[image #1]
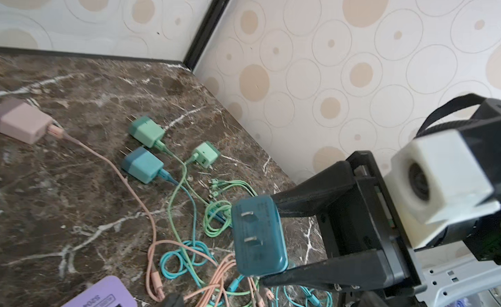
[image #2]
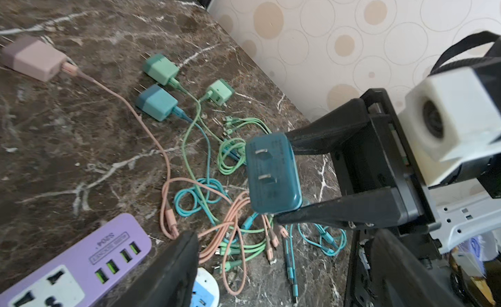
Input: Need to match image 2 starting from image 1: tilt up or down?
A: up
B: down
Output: B: down
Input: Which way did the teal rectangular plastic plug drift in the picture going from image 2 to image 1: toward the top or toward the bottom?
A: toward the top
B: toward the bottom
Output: B: toward the bottom
